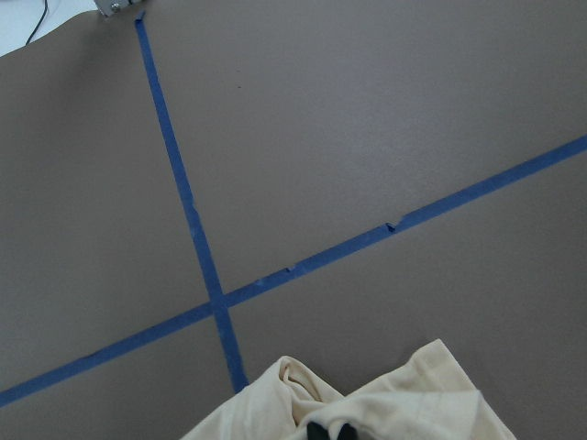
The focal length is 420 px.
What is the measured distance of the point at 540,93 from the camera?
307 mm

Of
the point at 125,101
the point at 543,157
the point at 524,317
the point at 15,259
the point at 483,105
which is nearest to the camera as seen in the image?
the point at 524,317

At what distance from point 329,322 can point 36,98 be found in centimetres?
39.1

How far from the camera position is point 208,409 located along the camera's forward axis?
25.4 centimetres

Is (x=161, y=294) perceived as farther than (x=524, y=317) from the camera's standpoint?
Yes

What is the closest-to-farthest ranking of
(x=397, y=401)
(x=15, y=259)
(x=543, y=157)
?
(x=397, y=401) < (x=543, y=157) < (x=15, y=259)

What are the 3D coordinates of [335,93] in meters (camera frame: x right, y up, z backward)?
(0.034, 0.104, -0.352)

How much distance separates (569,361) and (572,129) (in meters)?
0.16

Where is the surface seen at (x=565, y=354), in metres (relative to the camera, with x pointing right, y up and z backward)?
(0.146, -0.073, -0.227)

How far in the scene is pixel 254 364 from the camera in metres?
0.26

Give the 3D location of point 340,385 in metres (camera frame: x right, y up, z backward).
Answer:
(0.026, -0.096, -0.243)

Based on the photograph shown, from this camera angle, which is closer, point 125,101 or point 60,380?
point 60,380

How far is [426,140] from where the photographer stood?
309 mm

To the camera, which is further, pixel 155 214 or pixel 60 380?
pixel 155 214

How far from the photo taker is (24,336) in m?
0.31

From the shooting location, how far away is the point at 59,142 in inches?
15.77

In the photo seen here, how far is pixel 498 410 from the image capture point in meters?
0.22

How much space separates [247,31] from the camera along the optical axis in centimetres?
41.5

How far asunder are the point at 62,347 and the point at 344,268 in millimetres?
205

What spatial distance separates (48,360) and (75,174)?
0.16m

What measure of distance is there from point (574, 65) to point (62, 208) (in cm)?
41.9

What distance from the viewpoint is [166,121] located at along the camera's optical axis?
1.250 ft

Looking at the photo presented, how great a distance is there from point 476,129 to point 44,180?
365mm
